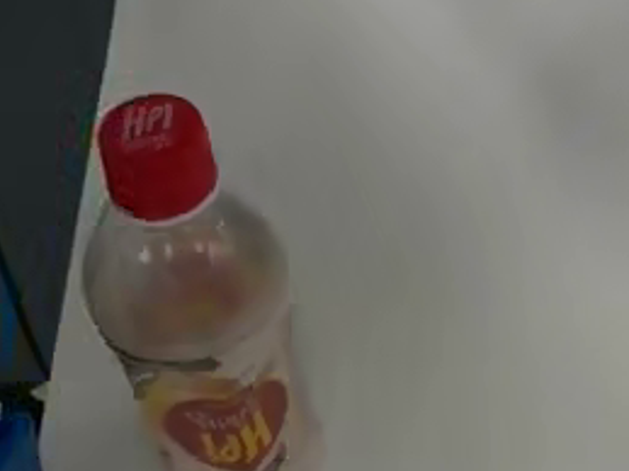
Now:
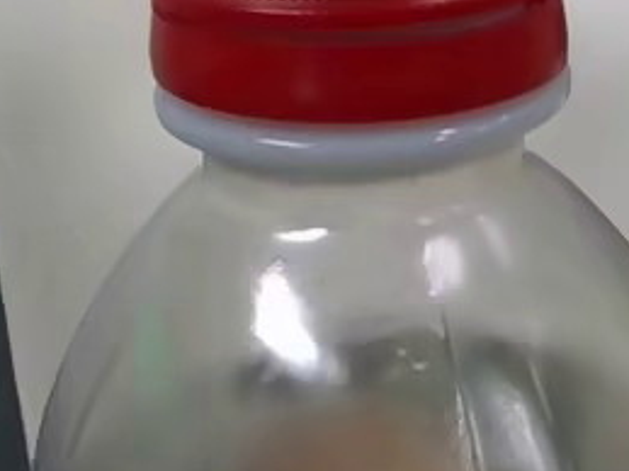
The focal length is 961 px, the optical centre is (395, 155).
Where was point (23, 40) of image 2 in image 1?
out of view
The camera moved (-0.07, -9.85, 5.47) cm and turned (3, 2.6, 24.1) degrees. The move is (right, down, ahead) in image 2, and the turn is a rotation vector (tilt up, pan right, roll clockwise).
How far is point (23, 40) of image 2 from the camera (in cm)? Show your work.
In image 1: out of view, so can't triangulate
Depth: about 80.6 cm
